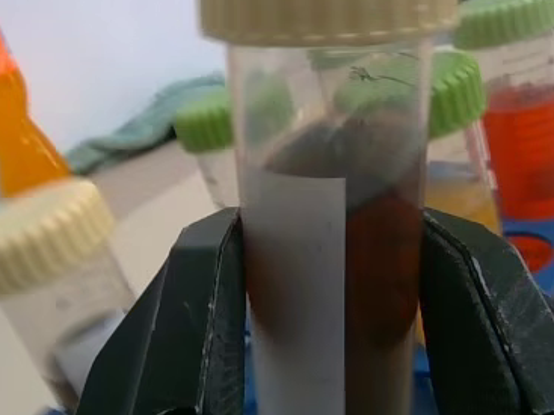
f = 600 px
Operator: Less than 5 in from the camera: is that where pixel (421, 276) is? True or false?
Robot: true
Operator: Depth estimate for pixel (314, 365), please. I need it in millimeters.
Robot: Around 88 mm.
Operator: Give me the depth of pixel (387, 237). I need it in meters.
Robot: The camera is 0.080 m from pixel (387, 237).
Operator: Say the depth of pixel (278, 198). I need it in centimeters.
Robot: Pixel (278, 198) sits about 7.9 cm away.
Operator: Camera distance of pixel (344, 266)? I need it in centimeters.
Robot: 8.0 cm, roughly.
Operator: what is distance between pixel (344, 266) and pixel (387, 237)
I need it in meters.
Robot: Approximately 0.007 m.
